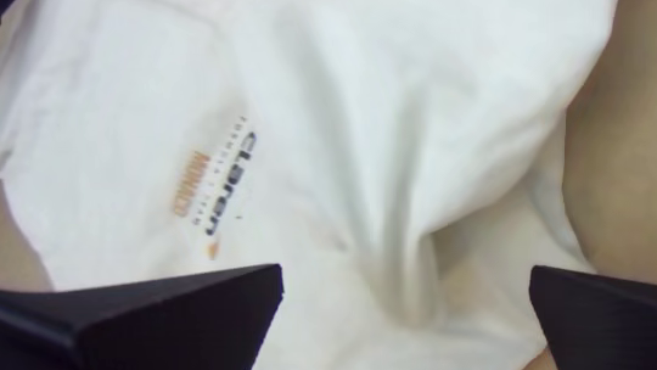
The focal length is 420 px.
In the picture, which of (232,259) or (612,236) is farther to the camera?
(232,259)

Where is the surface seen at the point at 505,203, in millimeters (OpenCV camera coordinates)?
(70, 8, 155)

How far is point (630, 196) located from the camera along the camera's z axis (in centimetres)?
13.6

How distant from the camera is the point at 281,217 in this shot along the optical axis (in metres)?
0.197

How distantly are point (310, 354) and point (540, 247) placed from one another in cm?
10.7

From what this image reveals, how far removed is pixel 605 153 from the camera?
0.142 m

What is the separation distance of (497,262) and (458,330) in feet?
0.103

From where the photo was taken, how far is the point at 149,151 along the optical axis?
242mm

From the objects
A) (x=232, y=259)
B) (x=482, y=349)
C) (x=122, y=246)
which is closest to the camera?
(x=482, y=349)

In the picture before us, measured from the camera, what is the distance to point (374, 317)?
0.164m

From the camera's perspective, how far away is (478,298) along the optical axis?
0.154 meters

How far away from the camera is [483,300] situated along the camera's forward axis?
153 mm

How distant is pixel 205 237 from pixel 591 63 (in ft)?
0.641

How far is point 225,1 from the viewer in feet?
0.737

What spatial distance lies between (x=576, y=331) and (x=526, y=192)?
0.280 ft

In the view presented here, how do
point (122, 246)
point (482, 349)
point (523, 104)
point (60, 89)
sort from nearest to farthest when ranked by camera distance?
point (523, 104), point (482, 349), point (122, 246), point (60, 89)

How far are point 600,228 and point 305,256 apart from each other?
12.7cm

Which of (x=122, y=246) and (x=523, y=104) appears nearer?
(x=523, y=104)

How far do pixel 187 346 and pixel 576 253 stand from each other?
143 mm

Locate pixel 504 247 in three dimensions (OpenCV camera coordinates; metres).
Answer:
(0.068, 0.025, 0.153)

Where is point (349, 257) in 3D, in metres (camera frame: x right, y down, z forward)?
(0.009, 0.030, 0.175)

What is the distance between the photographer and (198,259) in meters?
0.216

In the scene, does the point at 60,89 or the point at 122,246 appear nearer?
the point at 122,246
